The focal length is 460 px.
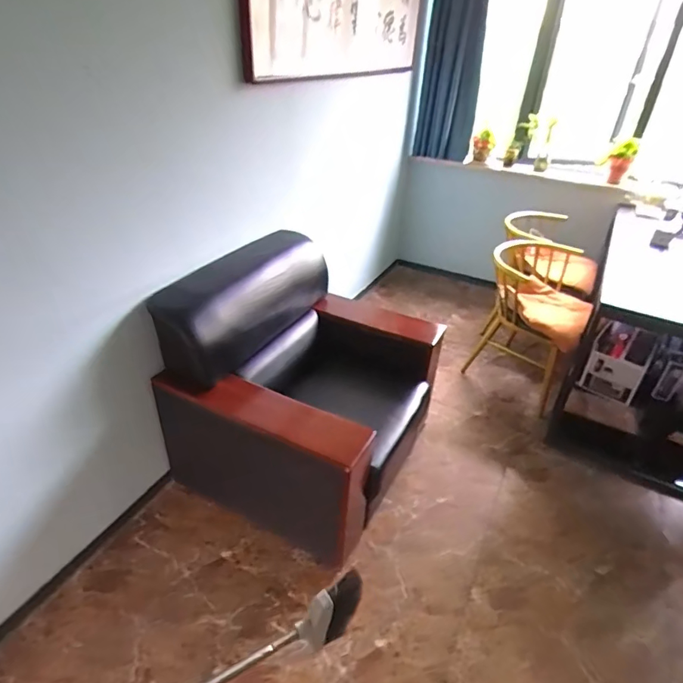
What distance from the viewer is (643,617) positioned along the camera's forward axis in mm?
1476

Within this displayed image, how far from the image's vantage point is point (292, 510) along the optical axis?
158.9 cm

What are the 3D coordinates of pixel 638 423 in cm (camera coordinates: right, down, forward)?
(134.5, 37.1, 209.8)

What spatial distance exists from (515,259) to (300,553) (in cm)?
174.1

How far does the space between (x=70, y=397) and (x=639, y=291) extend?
2.298 m

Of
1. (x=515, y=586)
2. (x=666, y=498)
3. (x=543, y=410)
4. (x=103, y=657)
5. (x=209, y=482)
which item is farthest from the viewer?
(x=543, y=410)

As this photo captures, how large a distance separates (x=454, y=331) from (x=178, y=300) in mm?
1794

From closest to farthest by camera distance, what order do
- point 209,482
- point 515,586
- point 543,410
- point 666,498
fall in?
point 515,586 → point 209,482 → point 666,498 → point 543,410

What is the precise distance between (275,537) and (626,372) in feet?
4.625

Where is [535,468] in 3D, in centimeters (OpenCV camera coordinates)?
(82.1, 53.6, 196.2)

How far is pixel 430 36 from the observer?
2430mm

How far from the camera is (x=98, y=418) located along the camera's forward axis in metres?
1.640

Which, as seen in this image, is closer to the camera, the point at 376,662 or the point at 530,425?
the point at 376,662

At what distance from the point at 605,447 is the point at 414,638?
1.355 m

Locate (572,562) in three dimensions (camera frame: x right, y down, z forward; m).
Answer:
(0.810, 0.775, 1.626)

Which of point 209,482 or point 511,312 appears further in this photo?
point 511,312

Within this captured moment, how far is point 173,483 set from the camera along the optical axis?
174.0cm

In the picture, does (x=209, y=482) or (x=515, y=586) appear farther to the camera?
(x=209, y=482)

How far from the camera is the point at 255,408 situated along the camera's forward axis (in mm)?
1547

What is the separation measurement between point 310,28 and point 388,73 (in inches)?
26.74

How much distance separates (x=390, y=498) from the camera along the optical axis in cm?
178.9

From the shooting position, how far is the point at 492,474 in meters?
1.940

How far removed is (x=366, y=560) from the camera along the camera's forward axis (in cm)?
157.3
